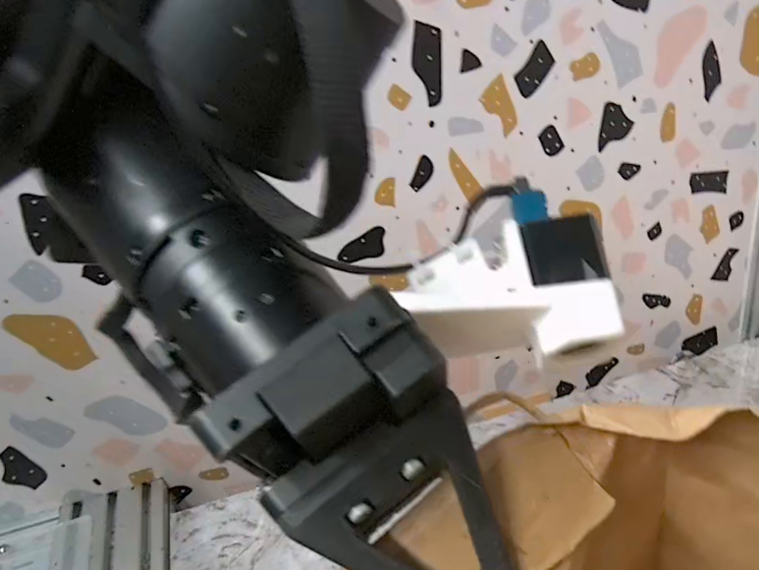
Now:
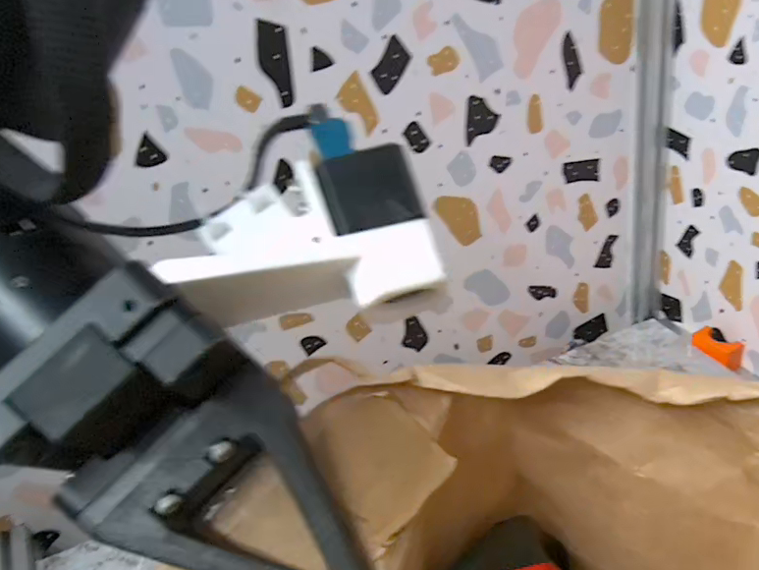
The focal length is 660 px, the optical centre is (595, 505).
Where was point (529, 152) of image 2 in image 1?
[659, 161]
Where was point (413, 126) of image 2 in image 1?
[549, 129]
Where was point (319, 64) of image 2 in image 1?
[468, 66]
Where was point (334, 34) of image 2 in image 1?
[484, 38]
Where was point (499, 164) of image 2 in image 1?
[627, 171]
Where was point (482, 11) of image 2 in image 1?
[628, 18]
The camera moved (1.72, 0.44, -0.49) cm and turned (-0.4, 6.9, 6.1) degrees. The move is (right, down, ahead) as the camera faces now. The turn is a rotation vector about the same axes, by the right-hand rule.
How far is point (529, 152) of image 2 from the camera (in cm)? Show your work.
In image 1: (659, 161)
Lens distortion: small, but non-square pixels can throw off triangulation
Estimated depth ≈ 72.2 cm
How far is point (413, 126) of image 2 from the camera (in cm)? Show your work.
In image 1: (549, 129)
Lens distortion: small, but non-square pixels can throw off triangulation
Estimated depth ≈ 64.2 cm
